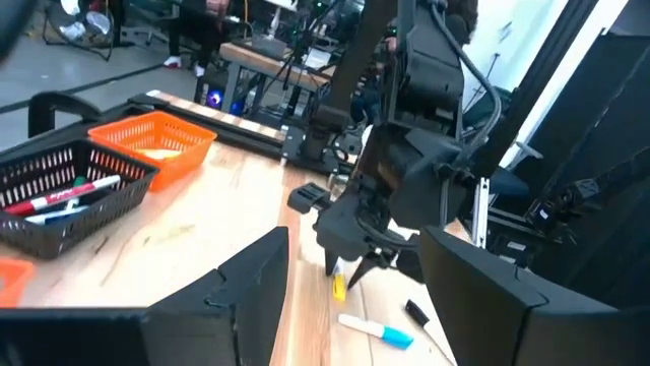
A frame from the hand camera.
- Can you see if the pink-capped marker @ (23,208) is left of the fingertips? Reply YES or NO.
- YES
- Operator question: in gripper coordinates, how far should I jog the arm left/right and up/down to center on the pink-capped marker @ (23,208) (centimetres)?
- Left by 32.3 cm / down by 8.1 cm.
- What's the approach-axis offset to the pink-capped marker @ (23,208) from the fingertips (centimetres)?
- Approximately 20.9 cm.
